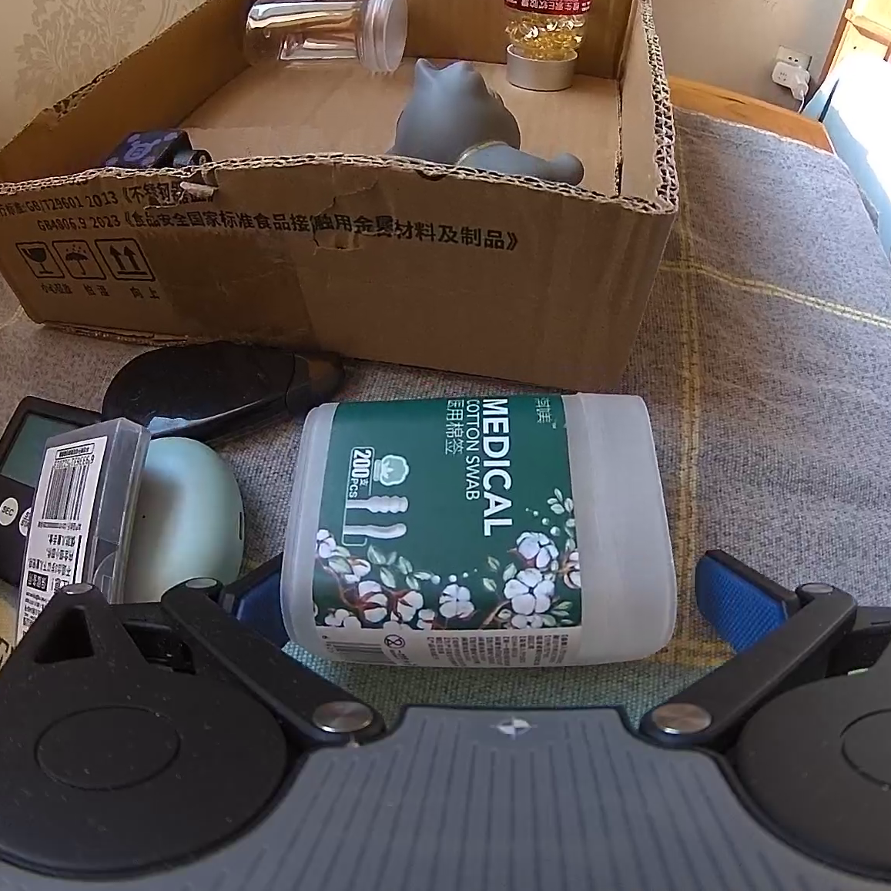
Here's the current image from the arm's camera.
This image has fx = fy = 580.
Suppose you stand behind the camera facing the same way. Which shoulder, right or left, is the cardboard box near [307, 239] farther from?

right

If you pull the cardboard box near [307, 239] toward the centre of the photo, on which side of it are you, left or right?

right

